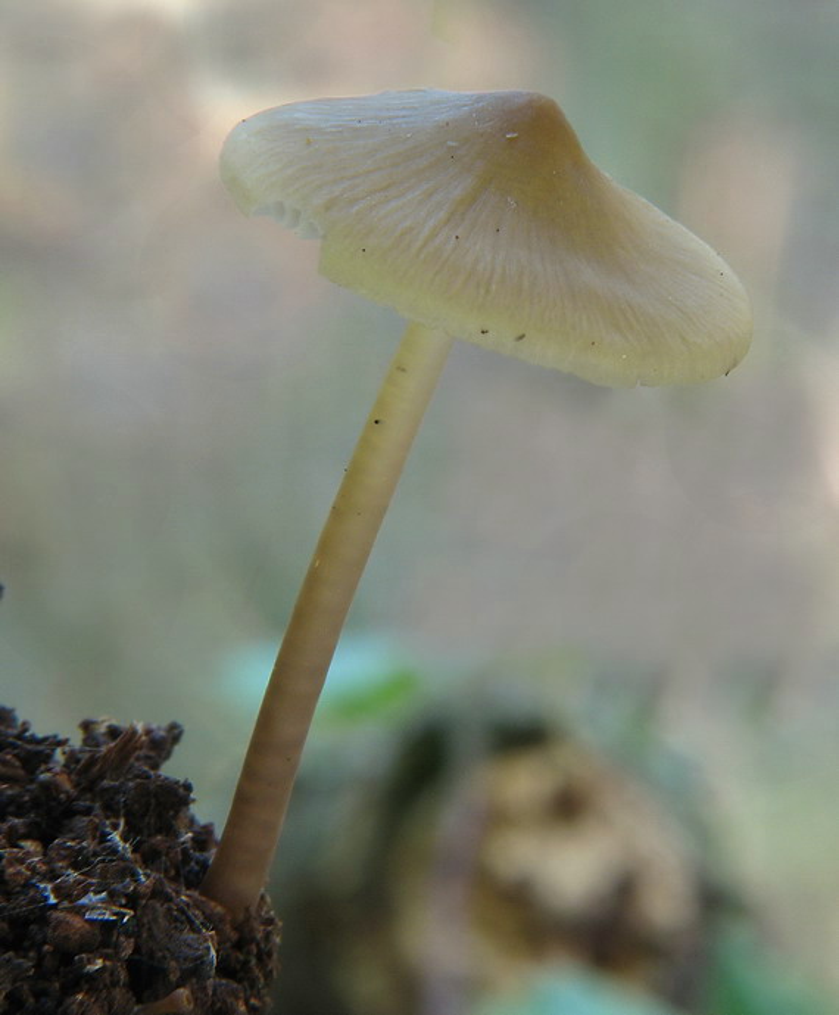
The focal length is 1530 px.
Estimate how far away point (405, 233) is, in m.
0.10
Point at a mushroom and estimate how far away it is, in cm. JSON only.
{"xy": [473, 279], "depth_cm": 9.7}
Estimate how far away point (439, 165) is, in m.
0.10
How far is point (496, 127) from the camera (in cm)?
10.5
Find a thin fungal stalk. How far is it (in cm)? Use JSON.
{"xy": [321, 620], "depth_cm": 11.0}
